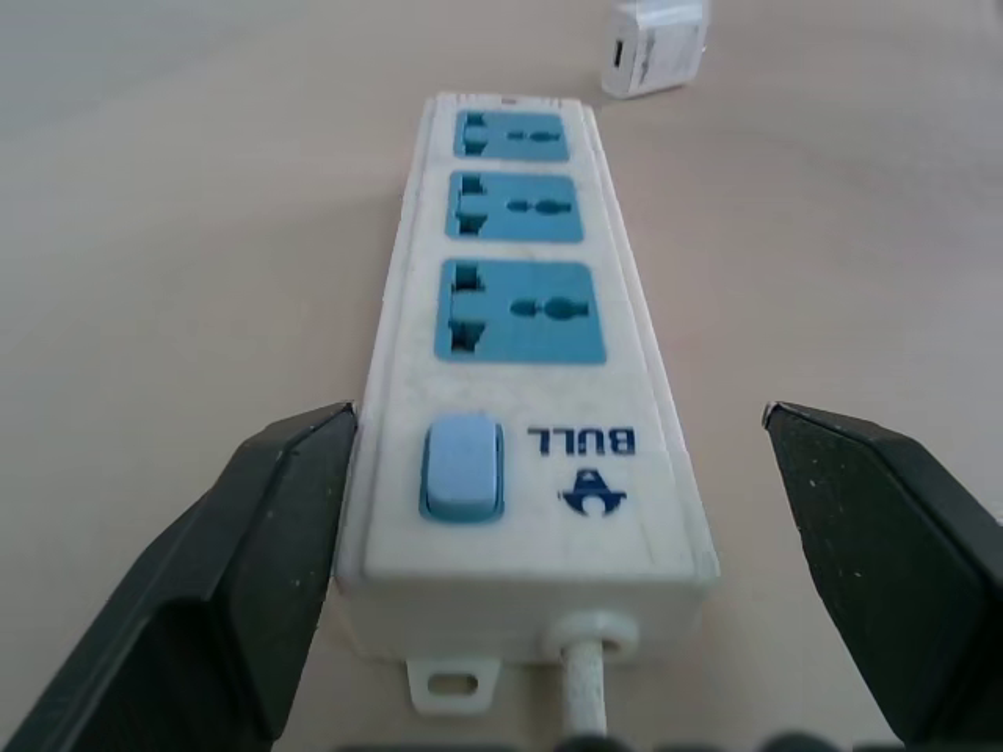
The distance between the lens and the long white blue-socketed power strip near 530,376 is 4.4 inches.
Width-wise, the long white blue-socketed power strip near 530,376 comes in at 2.3 inches.
